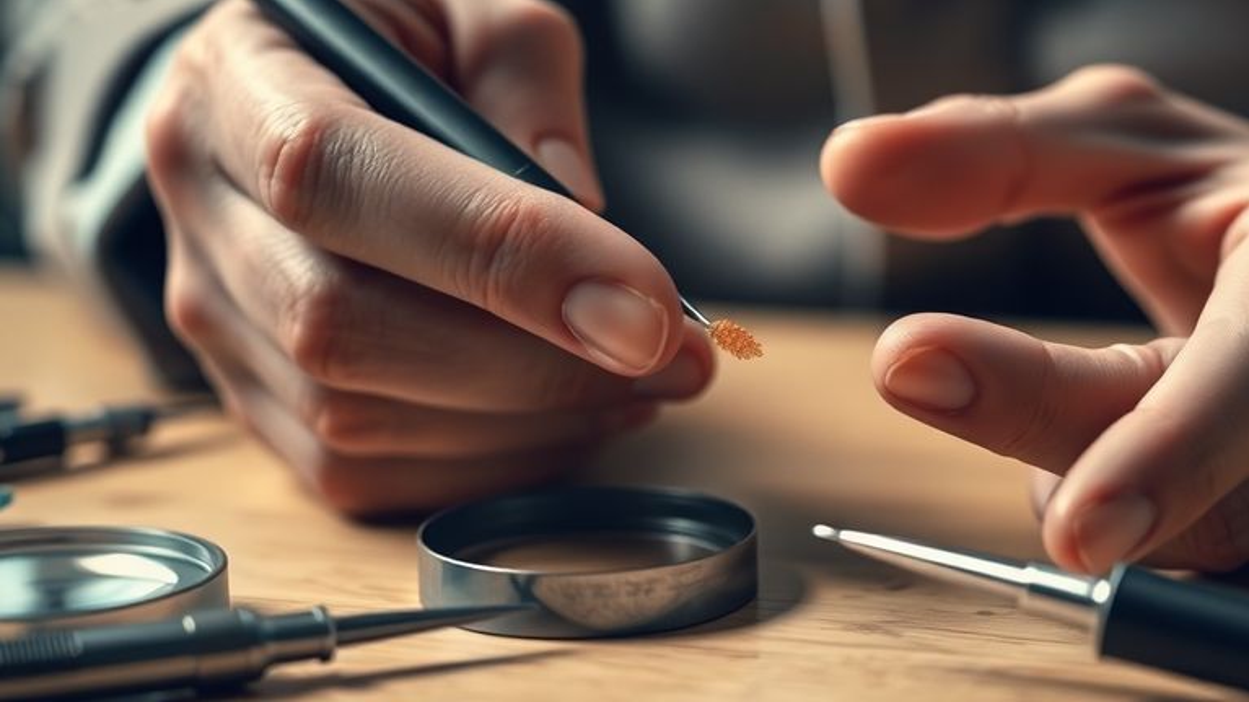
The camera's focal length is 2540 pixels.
Q1. Estimate the actual length of the metal tin @ (617,587).
A1. 5.2 cm

